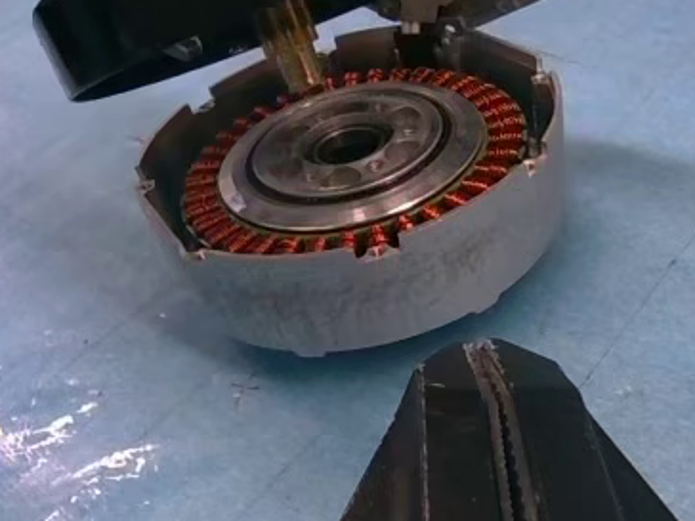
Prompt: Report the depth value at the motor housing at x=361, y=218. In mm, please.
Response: 155

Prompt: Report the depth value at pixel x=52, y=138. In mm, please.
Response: 288

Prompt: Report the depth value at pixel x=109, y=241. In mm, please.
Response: 225

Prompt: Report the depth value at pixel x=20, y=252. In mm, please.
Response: 231

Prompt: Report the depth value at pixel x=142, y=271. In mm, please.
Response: 209

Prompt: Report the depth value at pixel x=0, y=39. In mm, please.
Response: 389

